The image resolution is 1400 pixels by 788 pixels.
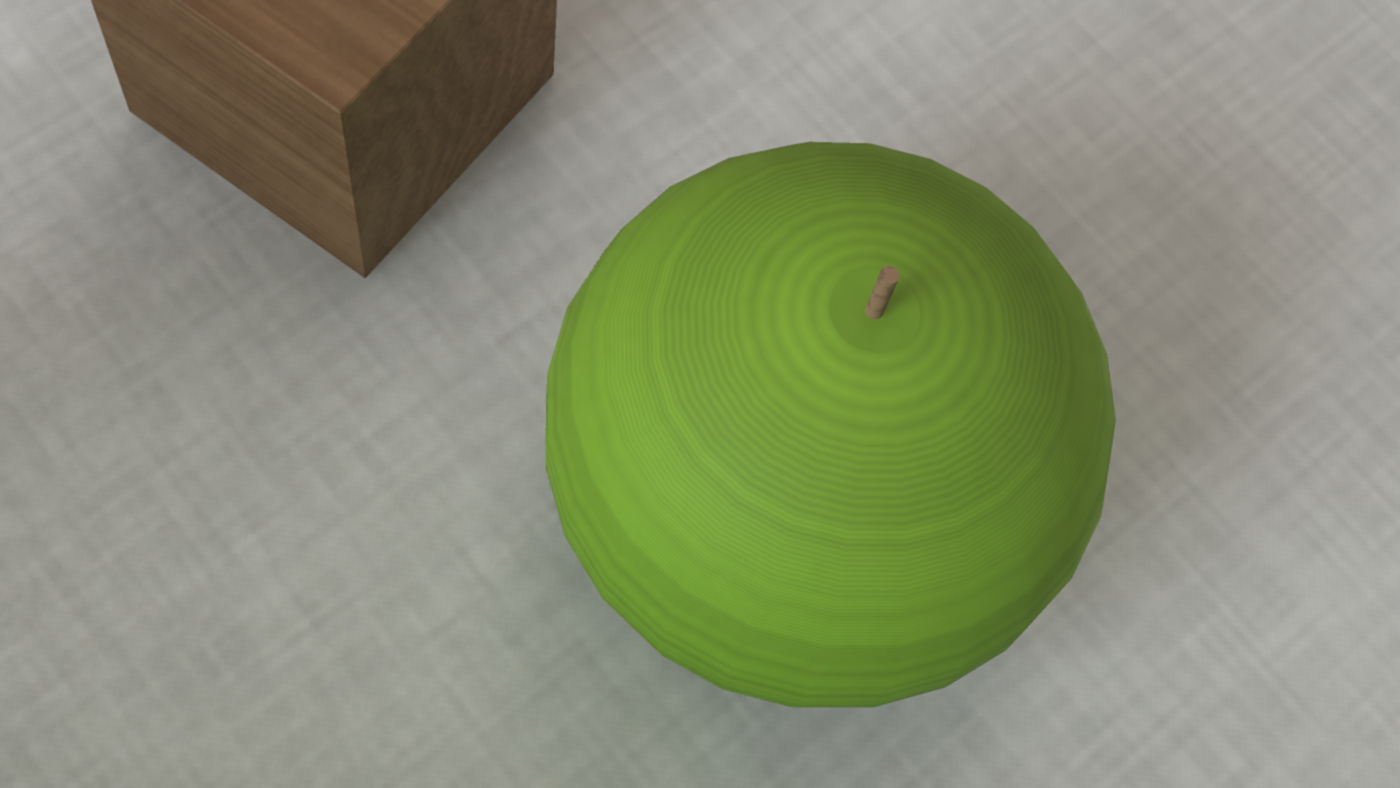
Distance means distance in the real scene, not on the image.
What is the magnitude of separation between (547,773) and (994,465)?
0.094 metres

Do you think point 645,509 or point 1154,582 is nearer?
point 645,509

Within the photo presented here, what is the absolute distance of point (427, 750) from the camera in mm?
287

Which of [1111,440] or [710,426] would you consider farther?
[1111,440]

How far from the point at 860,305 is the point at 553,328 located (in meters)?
0.093

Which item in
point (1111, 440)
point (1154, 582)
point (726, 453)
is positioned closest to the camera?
point (726, 453)

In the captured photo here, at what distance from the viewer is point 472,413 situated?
12.21 inches

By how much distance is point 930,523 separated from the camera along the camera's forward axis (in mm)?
235

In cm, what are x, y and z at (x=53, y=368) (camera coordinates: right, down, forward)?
(-10.8, -0.4, 30.6)

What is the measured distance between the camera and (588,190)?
0.330 metres

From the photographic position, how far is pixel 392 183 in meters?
0.302

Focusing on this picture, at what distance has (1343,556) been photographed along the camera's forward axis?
0.316 m

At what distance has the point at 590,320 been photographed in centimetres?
25.4

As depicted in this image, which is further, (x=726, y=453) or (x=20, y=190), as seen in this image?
(x=20, y=190)

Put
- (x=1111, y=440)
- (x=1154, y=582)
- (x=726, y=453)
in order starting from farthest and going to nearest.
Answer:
(x=1154, y=582) > (x=1111, y=440) > (x=726, y=453)

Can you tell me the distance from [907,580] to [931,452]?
1.7 cm

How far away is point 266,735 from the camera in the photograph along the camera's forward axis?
28.5 cm

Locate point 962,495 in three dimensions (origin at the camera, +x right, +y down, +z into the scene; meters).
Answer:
(0.034, 0.013, 0.236)

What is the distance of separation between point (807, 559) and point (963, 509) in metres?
0.021

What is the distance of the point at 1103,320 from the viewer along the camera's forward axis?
33.0 centimetres

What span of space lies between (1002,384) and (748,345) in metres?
0.034

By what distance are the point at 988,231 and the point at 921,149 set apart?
93 mm

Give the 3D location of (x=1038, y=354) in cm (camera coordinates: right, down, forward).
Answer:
(4.5, -0.5, 24.4)
